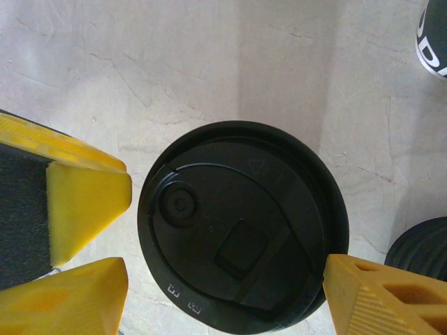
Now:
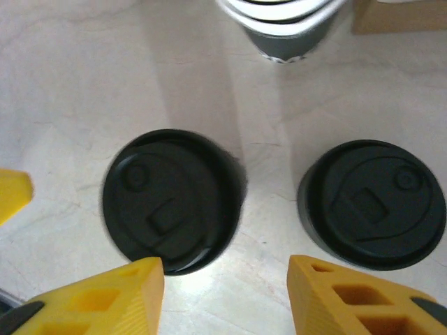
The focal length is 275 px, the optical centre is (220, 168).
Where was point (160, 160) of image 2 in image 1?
[293, 195]
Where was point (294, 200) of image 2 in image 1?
[384, 253]
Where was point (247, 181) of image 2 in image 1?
hidden
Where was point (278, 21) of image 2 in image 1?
out of view
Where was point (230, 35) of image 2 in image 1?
[380, 17]
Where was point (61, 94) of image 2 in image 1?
[132, 29]
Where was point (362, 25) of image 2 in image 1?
out of view
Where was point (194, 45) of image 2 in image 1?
[324, 15]
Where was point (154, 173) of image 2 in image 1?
[275, 210]
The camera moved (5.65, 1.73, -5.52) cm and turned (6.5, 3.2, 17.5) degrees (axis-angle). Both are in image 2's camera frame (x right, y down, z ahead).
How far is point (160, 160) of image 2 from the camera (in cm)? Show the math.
In image 1: (293, 195)
Lens distortion: small
With the camera's turn undone = (293, 195) rotated by (-6.5, -3.2, -17.5) degrees = (287, 205)
Parallax in x = 287 - 160 = 127 px
Pixels from centre = 287 - 220 = 67 px
Depth = (focal length * move right - pixels from centre * move ahead) / parallax = (275 * 5.65 - 67 * (-5.52)) / 127 = (1553.75 - (-369.84)) / 127 = 1923.59 / 127 = 15.1 cm
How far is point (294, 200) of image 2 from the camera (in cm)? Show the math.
In image 1: (384, 253)
Lens distortion: small
With the camera's turn undone = (384, 253) rotated by (-6.5, -3.2, -17.5) degrees = (391, 233)
Parallax in x = 391 - 294 = 97 px
Pixels from centre = 391 - 220 = 171 px
Depth = (focal length * move right - pixels from centre * move ahead) / parallax = (275 * 5.65 - 171 * (-5.52)) / 97 = (1553.75 - (-943.92)) / 97 = 2497.67 / 97 = 25.7 cm
